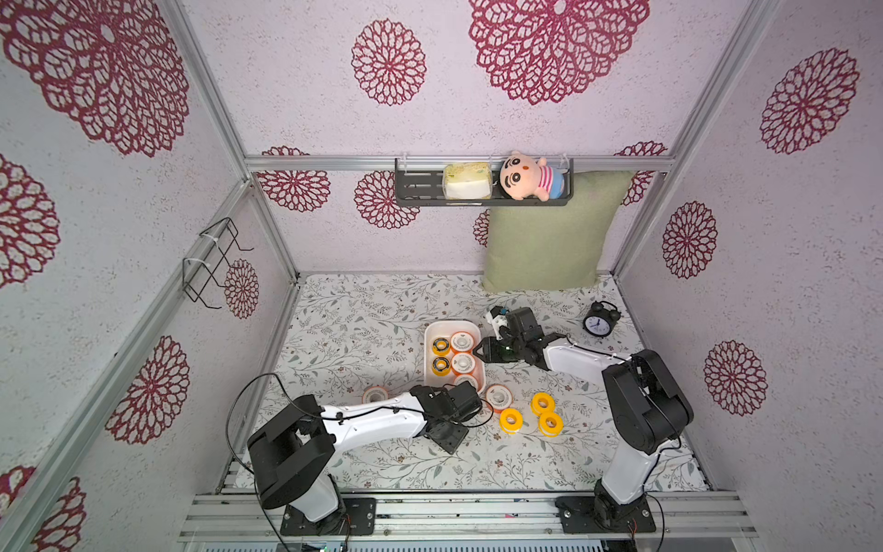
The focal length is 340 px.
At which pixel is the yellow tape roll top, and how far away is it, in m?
(541, 402), 0.917 m
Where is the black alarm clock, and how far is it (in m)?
(602, 316), 1.018 m
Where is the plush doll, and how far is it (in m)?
(522, 176), 0.859 m
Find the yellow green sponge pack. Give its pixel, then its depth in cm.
(462, 181), 92.3 cm
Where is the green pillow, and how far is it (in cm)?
(529, 247), 103.2 cm
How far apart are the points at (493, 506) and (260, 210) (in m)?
1.035
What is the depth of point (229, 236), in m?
0.863
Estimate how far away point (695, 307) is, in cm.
91.2
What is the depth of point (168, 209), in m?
0.705
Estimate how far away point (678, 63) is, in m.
0.799
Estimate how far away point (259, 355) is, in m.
1.072
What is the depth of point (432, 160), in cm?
94.0
